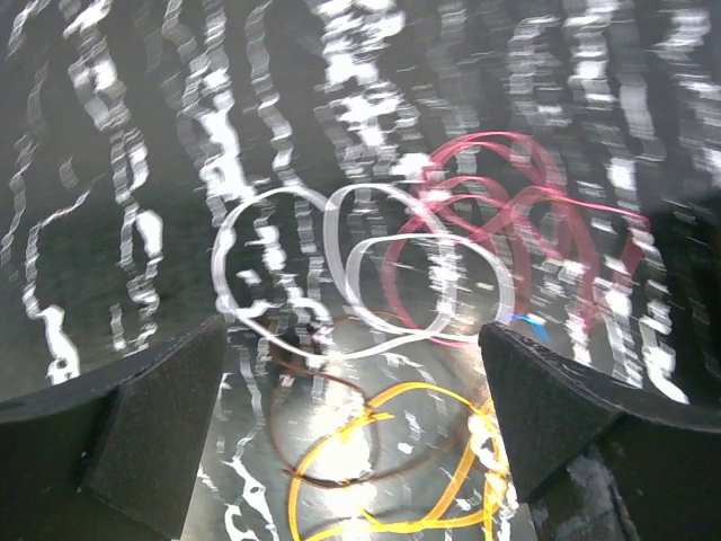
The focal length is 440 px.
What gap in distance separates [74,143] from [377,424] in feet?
0.829

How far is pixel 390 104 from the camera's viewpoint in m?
0.319

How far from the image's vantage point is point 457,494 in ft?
0.958

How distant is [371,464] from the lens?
10.99 inches

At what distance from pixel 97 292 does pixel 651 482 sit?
10.61 inches

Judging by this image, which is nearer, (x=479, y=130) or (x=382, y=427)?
(x=382, y=427)

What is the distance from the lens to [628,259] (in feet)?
1.181

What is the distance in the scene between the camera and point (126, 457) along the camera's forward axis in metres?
0.086

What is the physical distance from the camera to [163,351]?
0.356 ft

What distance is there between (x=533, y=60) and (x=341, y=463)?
34.6 centimetres

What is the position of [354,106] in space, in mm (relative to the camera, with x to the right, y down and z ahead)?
(-6, -119, 311)

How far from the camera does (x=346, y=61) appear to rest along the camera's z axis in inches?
12.38

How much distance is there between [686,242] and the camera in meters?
0.381

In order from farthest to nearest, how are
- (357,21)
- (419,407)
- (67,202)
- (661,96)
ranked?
(661,96) → (357,21) → (419,407) → (67,202)

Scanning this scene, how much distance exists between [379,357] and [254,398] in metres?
0.083

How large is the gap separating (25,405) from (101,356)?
0.199 m

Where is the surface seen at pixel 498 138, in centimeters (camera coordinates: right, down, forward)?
(10.6, -10.6, 34.1)

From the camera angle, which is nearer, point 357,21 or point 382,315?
point 382,315

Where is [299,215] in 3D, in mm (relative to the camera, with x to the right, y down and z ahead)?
(-41, -39, 289)

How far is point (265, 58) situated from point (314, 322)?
183 mm

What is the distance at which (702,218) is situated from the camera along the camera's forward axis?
38.9cm

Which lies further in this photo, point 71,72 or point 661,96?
point 661,96

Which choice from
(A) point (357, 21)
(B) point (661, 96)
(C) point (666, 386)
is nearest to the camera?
(A) point (357, 21)
